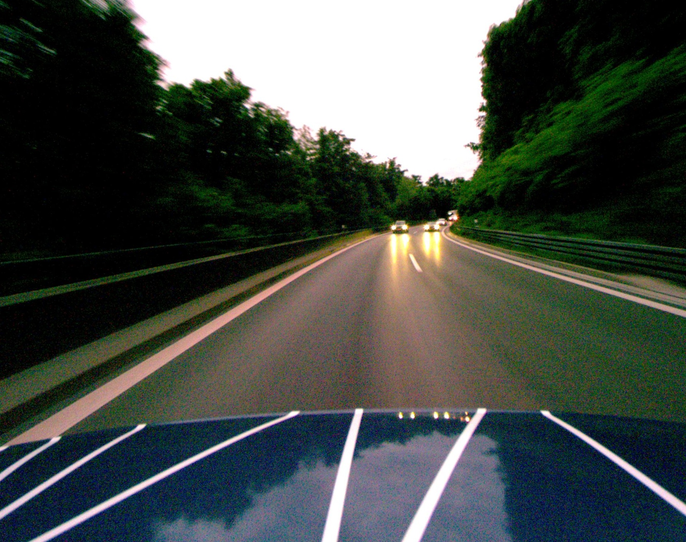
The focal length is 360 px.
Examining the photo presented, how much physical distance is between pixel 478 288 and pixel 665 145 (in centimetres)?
901

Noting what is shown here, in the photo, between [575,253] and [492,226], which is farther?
[492,226]

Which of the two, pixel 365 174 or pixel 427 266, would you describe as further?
pixel 365 174

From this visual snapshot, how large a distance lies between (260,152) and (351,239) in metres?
15.5

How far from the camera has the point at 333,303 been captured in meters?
7.79

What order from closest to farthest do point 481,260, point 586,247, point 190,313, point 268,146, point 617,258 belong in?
point 190,313 < point 617,258 < point 586,247 < point 481,260 < point 268,146

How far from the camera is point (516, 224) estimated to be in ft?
72.2

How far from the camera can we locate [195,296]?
23.9 feet

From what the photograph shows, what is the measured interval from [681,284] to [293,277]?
9.59 meters

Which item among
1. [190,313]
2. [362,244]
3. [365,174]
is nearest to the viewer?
[190,313]

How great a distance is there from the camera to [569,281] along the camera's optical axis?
9.55m

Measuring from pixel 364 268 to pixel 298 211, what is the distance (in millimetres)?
19909

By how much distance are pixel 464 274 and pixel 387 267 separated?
306 cm

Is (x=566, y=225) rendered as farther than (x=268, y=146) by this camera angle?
No

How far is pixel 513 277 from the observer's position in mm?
10476

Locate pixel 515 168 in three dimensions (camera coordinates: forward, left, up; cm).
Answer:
(2206, -1101, 651)

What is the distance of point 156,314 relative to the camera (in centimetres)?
609

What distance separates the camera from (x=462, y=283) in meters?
9.64

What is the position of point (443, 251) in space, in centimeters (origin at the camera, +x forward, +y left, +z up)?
(1952, -547, 106)

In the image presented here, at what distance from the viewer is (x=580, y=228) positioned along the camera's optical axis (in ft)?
46.7

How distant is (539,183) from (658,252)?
11.0 meters

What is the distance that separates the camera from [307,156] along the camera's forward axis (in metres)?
55.5

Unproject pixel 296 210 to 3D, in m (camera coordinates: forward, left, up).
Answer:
(31.59, 4.11, 5.30)
